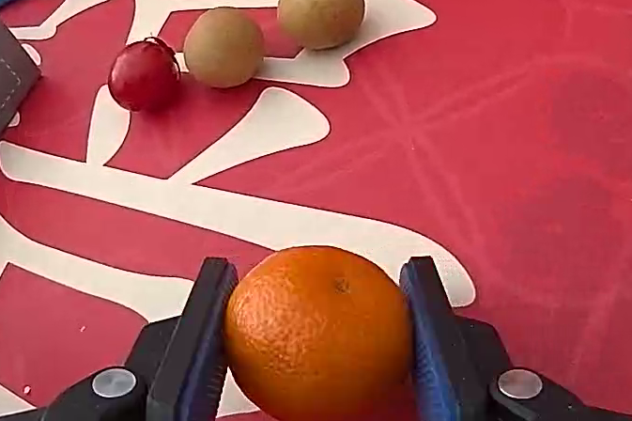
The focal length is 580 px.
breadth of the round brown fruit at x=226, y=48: 2.5 cm.
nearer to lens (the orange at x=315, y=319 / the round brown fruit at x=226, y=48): The orange.
